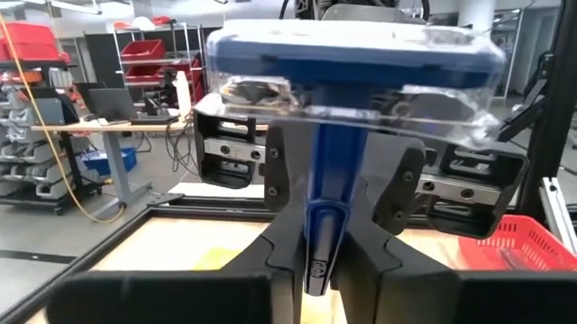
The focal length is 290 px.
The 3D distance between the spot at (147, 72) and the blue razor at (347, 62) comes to 5.1 m.
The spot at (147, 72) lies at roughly 4.4 m from the camera.
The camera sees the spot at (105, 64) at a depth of 4.4 m.
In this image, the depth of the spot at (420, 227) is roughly 0.5 m.
